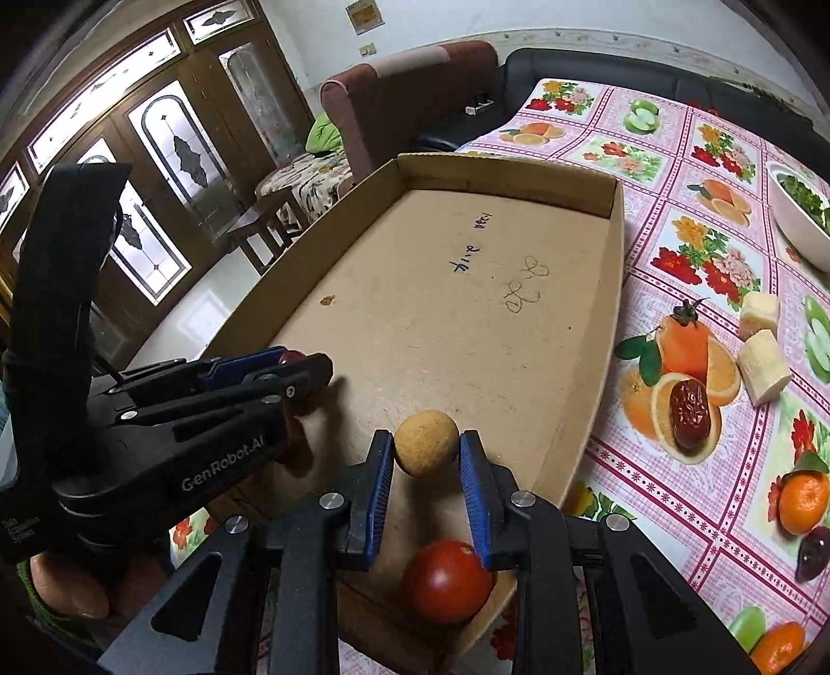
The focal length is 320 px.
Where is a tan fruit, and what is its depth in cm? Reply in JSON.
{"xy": [428, 434], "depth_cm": 11.4}
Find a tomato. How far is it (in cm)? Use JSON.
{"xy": [445, 582], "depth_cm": 8.6}
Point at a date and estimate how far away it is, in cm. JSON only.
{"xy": [687, 402], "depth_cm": 10.6}
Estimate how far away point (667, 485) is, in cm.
10.4
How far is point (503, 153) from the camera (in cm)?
29.7
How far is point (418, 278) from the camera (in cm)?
20.7
